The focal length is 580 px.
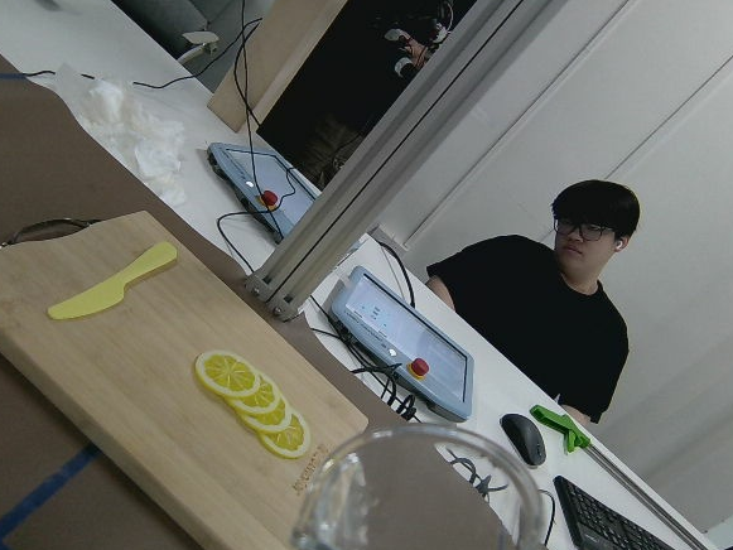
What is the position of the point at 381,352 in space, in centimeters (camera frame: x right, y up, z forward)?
(2.4, -12.4, 93.6)

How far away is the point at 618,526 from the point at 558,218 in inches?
31.32

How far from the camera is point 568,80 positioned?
2267 mm

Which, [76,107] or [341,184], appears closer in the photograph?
[341,184]

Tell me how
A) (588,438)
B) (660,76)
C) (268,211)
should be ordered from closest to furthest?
(268,211) → (588,438) → (660,76)

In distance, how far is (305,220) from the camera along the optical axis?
62.2cm

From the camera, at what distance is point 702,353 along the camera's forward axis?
2444 millimetres

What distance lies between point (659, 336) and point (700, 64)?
1088mm

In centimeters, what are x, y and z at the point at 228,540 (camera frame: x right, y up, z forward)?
(-9.5, -18.4, 40.5)

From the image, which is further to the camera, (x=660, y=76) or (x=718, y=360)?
(x=718, y=360)

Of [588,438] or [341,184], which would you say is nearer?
[341,184]

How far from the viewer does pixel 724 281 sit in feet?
7.69

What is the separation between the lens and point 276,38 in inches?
47.52

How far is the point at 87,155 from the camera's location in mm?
659

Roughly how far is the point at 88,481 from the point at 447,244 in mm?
2278

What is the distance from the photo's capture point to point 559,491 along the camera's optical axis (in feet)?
3.42

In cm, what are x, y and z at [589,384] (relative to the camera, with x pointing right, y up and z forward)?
(58.2, -28.5, 152.3)

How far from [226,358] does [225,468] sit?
0.11 meters

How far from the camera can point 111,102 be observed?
87.5 cm

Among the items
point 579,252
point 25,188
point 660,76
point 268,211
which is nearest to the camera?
point 25,188

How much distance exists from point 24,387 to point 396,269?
38.07 inches

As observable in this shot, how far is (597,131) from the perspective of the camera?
229.7 centimetres

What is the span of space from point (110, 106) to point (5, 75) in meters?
0.21
